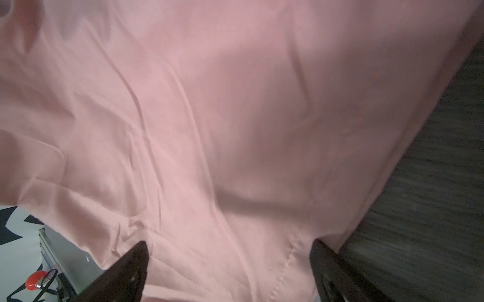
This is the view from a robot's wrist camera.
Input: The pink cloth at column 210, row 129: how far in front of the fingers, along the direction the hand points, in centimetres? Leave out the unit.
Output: 4.5
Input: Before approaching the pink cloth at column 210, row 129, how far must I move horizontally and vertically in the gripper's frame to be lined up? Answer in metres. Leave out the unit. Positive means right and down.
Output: (-0.014, -0.049)
